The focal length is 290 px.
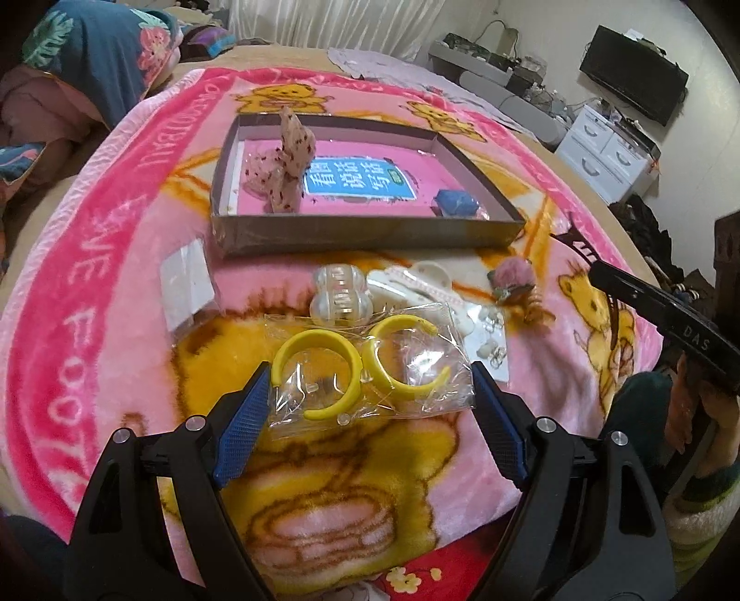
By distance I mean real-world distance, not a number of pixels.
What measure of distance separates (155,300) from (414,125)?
53.5cm

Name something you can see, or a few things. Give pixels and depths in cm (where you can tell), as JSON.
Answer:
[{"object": "speckled fabric bow", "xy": [288, 170], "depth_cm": 21.3}, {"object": "pink pompom", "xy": [513, 272], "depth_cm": 22.6}, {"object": "crinkled clear bag", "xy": [370, 370]}, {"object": "shallow grey cardboard box", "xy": [365, 237], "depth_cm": 22.1}, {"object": "small blue block", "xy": [455, 203], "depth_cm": 27.6}]

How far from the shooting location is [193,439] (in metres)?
0.061

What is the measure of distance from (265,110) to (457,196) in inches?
14.08

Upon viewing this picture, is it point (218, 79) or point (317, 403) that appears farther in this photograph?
point (218, 79)

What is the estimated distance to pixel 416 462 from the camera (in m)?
0.144

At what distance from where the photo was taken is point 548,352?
0.217 meters

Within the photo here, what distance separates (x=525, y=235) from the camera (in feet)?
1.103

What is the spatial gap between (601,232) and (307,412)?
2.260 feet

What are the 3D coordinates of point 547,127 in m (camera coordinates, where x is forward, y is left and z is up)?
(1.329, -1.143, 1.069)

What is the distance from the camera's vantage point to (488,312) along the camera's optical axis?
0.670 ft

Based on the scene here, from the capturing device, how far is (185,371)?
13.6cm

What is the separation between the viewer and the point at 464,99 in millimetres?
798

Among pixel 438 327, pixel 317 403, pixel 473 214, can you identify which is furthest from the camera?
pixel 473 214

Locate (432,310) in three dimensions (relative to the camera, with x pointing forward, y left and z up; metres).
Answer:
(0.171, -0.039, -0.010)

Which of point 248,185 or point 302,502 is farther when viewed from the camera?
point 248,185

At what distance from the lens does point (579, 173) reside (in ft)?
4.084

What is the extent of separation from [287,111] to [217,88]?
0.425 metres
